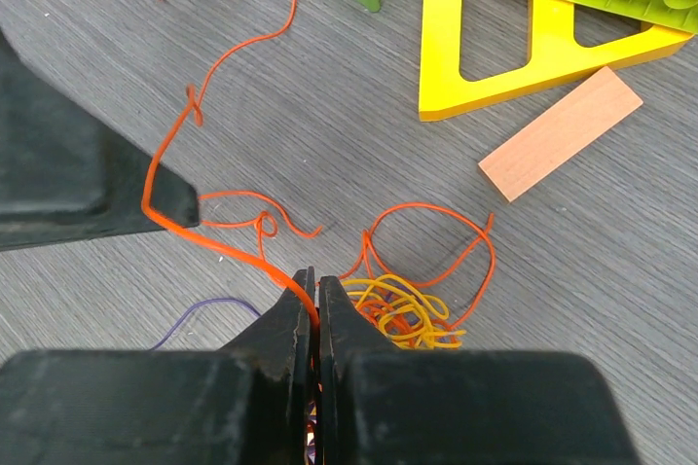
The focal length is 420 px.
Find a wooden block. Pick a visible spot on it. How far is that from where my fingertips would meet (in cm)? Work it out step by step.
Where the fingertips would meet: at (315, 282), depth ≈ 14.9 cm
Wooden block: at (599, 104), depth ≈ 19.9 cm
Forward = object depth - fingertip depth = 19.9 - 14.9 = 5.0 cm
Right of the fingertips ≈ 13.4 cm
Down from the fingertips ≈ -7.9 cm
Straight-line distance = √(forward² + right² + down²) = √(5.0² + 13.4² + (-7.9)²) = 16.3 cm
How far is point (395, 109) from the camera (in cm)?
23.8
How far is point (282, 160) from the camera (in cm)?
25.3
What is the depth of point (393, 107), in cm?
23.8
